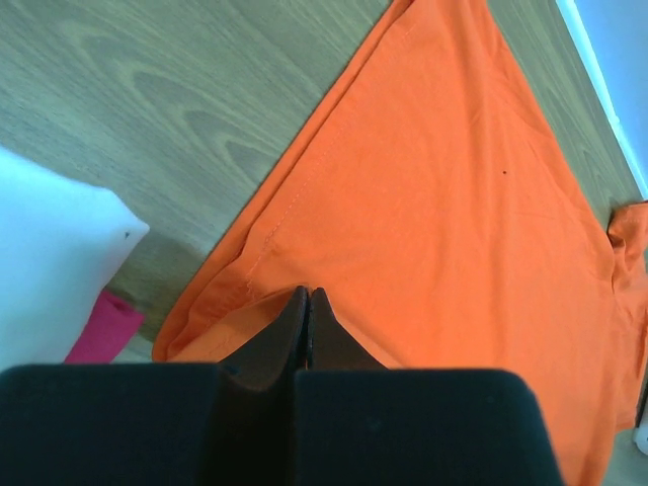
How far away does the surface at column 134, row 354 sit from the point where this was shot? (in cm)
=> 18.4 cm
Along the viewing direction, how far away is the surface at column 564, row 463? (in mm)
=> 462 mm
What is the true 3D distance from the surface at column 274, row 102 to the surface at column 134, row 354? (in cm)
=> 14.5 cm
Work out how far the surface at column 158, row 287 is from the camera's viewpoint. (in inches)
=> 7.4 in
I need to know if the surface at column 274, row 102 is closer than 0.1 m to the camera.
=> No
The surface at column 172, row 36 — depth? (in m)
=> 0.181 m
